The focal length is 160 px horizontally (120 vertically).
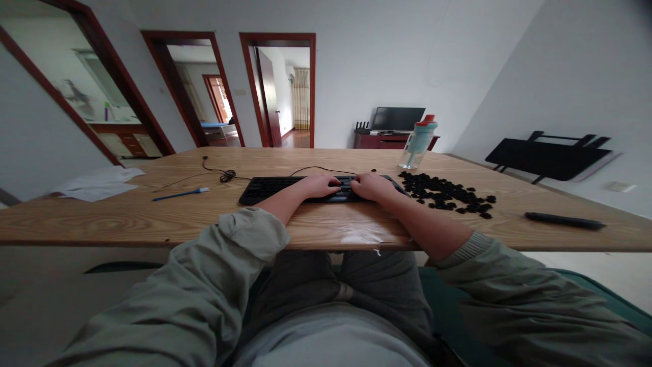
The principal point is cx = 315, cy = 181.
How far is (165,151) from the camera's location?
229.5 centimetres

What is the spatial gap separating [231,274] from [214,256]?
0.116 feet

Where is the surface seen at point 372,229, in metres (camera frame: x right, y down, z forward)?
(0.111, 0.123, 0.306)

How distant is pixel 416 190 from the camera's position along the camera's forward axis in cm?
44.4

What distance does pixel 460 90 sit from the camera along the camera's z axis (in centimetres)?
192.5

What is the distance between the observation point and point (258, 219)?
0.226 metres

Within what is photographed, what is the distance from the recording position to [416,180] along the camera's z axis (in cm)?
50.2

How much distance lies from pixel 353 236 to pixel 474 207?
32.3cm

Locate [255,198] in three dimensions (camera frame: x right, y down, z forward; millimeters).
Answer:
(-148, 57, 387)

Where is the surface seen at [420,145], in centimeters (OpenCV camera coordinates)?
(37.5, -16.9, 56.4)

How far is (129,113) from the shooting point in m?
2.323

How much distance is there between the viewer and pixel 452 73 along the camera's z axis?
182.2cm

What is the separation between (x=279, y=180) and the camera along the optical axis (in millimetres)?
467

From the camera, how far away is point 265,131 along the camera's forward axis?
2.643 metres

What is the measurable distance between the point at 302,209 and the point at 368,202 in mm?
162
